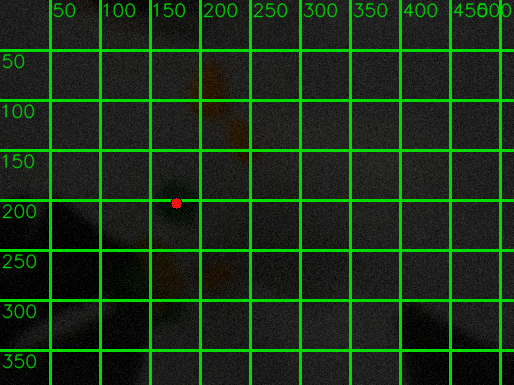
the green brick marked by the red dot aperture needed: 1.5 inches.
